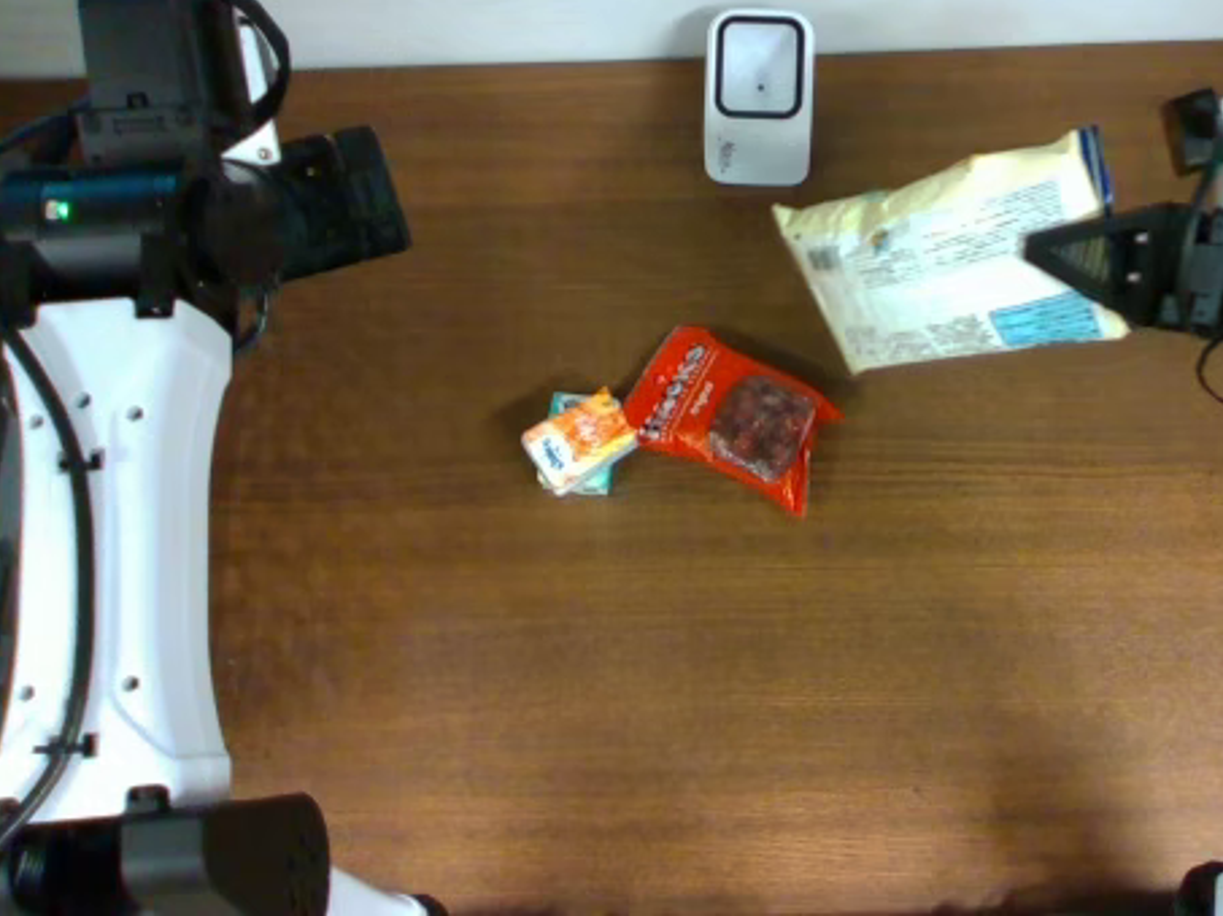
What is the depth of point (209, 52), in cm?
51.3
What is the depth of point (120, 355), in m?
0.431
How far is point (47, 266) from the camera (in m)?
0.438
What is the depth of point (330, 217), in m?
0.627
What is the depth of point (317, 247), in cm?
62.9
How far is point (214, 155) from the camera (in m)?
0.501
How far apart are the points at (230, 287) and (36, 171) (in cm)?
7.7
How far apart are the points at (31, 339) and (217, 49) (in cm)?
15.5
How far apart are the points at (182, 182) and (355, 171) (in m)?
0.200
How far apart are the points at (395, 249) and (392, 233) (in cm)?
0.9
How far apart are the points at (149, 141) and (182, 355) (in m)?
0.110
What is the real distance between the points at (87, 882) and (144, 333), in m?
0.200
